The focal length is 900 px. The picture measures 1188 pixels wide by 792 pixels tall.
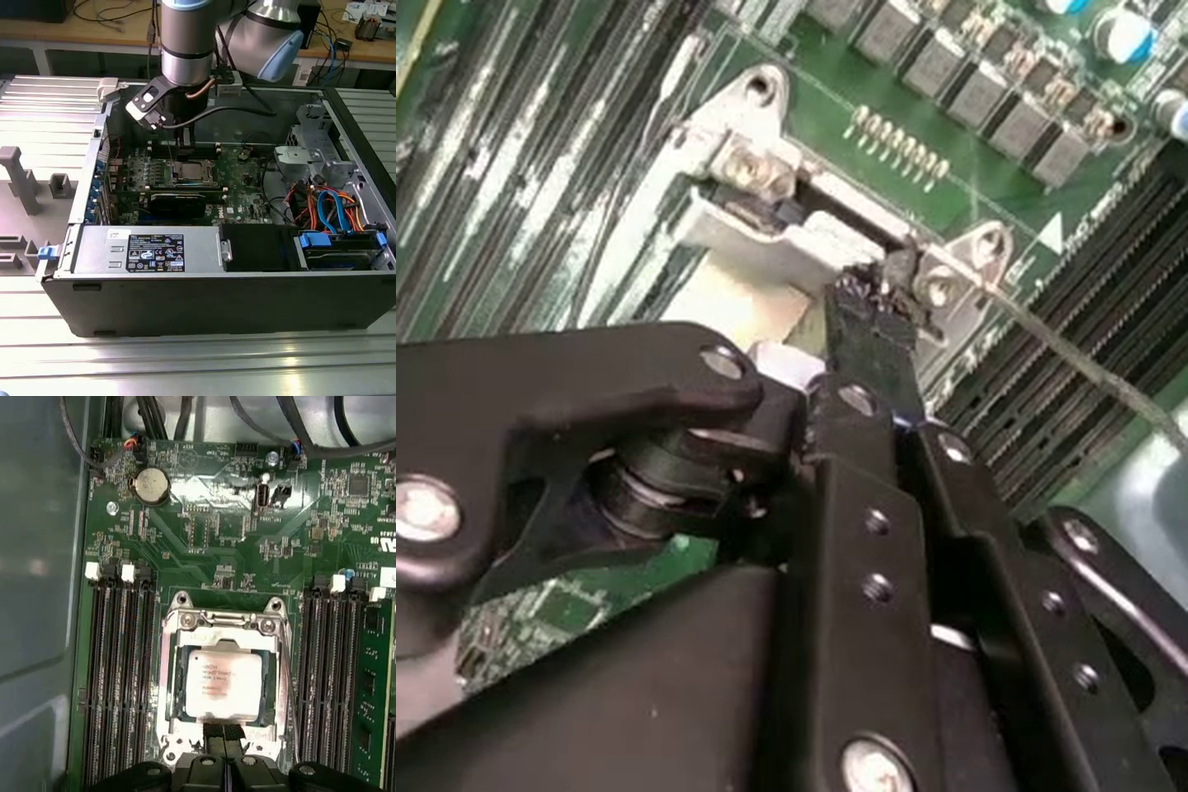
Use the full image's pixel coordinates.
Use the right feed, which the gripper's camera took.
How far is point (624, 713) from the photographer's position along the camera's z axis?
0.066 m

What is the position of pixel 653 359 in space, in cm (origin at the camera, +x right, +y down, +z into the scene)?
(-1.6, -0.4, 10.7)

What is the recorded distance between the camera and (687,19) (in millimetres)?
159

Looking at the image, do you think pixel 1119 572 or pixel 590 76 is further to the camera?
pixel 590 76

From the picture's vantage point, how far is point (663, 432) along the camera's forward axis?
0.351 ft

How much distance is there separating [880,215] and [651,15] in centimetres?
5.6

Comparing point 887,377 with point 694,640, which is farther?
point 887,377

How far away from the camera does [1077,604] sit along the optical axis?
0.098 m

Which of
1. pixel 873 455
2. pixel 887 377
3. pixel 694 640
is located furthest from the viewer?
pixel 887 377

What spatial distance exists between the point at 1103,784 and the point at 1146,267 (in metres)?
0.136

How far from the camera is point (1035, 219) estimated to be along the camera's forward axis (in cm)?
18.2

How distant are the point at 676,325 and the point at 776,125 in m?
0.066

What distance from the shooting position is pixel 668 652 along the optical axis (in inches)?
2.91

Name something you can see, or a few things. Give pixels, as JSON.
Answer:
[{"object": "thin metal lever", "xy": [1093, 368]}]

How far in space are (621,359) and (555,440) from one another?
0.016 metres

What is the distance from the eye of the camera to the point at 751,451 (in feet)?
0.370

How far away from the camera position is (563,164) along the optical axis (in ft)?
0.562

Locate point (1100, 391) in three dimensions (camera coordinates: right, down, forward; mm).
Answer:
(70, -1, 203)
